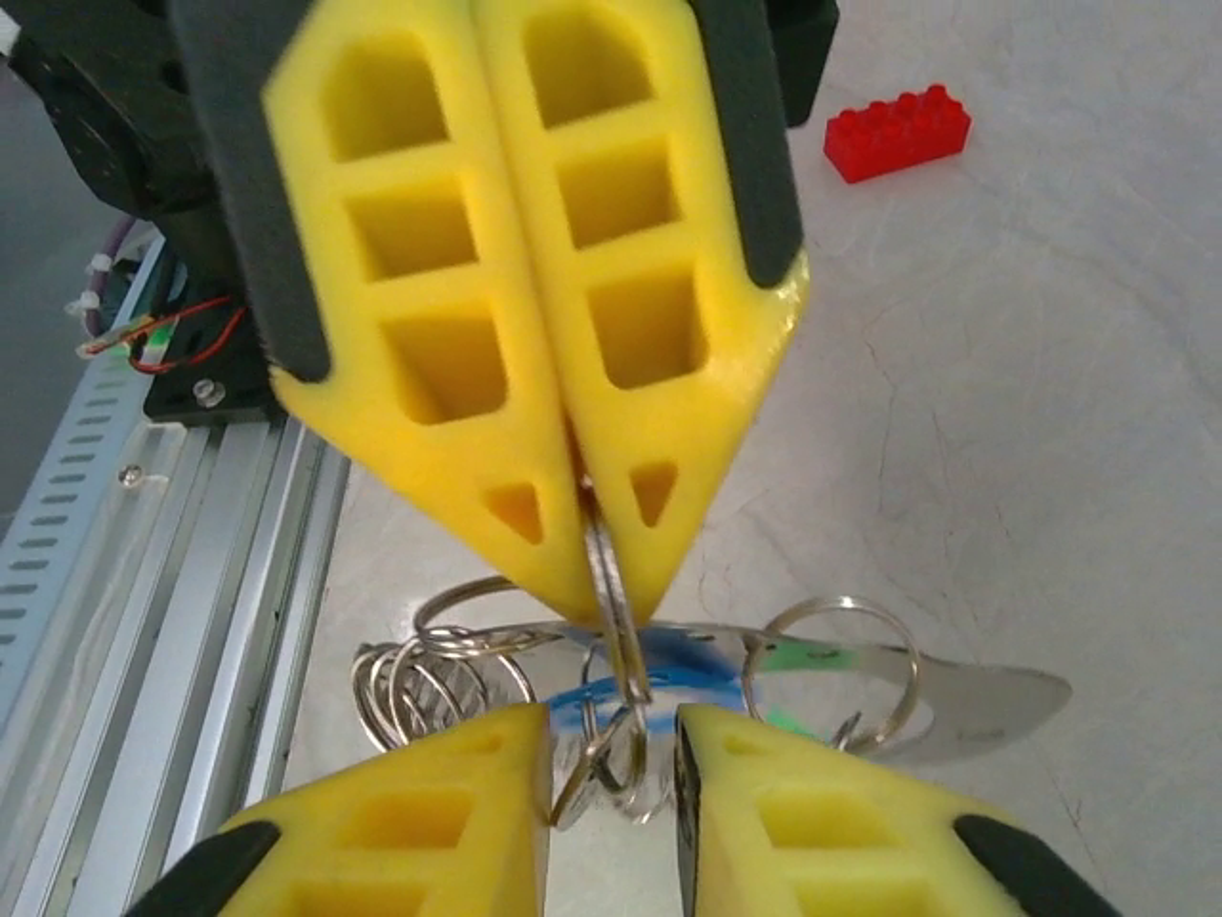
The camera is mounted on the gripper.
How broad is the red brick?
Answer: Probably around 4 cm.
how long the red brick in real life
Answer: I'd guess 7 cm.
